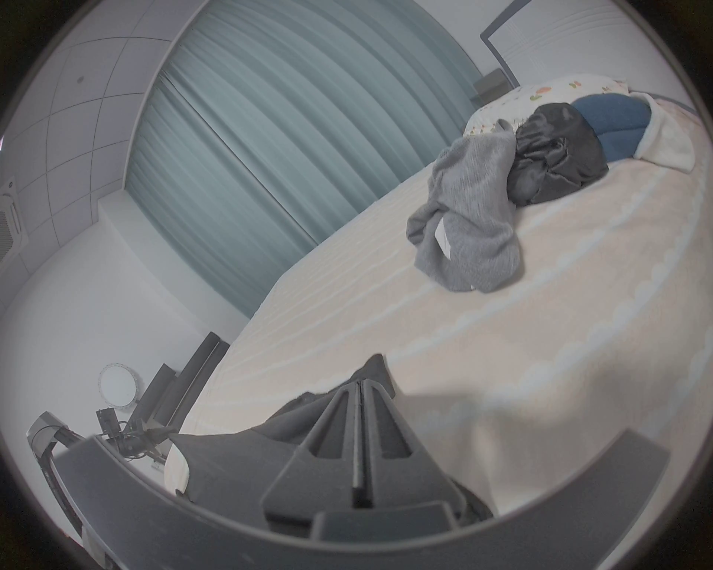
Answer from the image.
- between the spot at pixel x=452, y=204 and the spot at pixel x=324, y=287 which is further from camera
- Of the spot at pixel x=452, y=204 and the spot at pixel x=324, y=287, the one sitting further away is the spot at pixel x=324, y=287.
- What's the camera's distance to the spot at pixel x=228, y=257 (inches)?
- Measured from the camera, the spot at pixel x=228, y=257 is 73 inches away.
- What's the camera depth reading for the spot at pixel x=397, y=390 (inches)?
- The scene depth at the spot at pixel x=397, y=390 is 7 inches.
